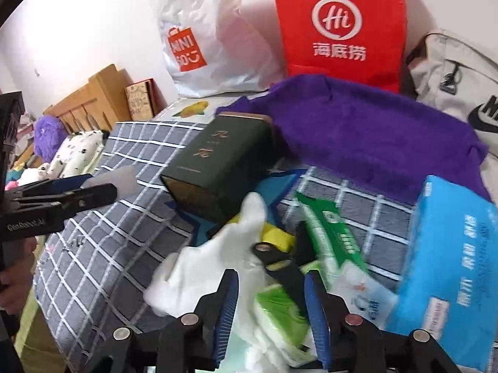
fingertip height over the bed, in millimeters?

approximately 66 mm

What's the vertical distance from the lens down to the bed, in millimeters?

approximately 191 mm

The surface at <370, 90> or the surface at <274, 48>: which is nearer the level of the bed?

the surface at <370, 90>

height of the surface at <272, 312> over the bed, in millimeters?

approximately 51 mm

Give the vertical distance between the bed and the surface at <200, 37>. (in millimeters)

approximately 148 mm

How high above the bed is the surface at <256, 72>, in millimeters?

approximately 46 mm

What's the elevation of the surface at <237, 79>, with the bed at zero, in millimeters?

approximately 40 mm

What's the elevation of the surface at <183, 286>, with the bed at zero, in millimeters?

approximately 53 mm

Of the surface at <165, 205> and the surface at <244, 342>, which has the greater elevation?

the surface at <244, 342>

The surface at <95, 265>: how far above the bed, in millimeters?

approximately 0 mm

